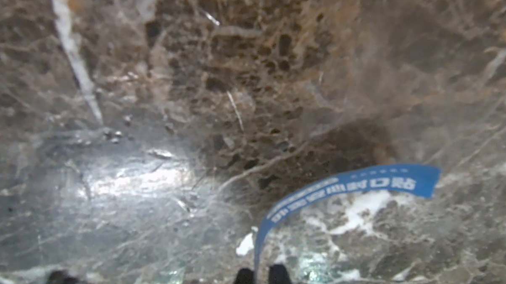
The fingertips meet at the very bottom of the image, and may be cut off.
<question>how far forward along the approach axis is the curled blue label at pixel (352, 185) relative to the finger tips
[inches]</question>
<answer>0.8 in</answer>
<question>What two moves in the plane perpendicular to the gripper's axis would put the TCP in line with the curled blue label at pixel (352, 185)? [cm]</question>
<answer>right: 3.2 cm / up: 2.3 cm</answer>
